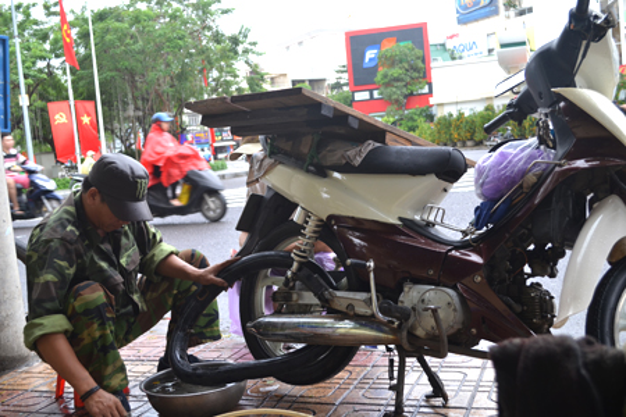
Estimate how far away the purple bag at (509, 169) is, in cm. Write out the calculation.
Edges: (477, 197), (545, 147)
True span ≈ 35.7 cm
Apparent span = √((545 − 477)² + (197 − 147)²) = 84 px
Focal length ≈ 630 px
Distance from the camera = focal length × true span / apparent span = 630 × 35.7 / 84 = 267.8 cm
